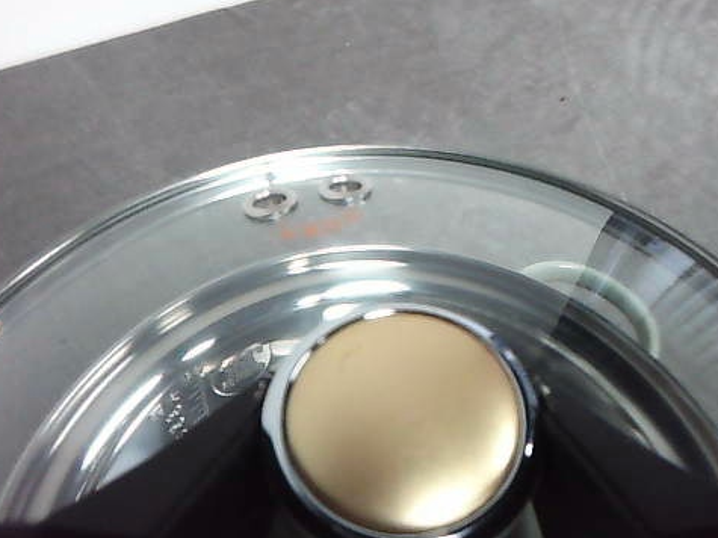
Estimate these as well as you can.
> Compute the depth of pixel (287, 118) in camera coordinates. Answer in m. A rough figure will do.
Somewhere near 0.56 metres.
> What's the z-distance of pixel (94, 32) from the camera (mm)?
Roughly 619 millimetres.
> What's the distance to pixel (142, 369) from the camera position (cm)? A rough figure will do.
16 centimetres.
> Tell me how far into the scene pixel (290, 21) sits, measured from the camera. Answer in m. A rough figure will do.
Pixel (290, 21) sits about 0.67 metres away.
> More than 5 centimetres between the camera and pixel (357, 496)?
Yes
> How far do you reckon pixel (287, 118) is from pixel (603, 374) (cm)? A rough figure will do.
It comes to 45 centimetres.
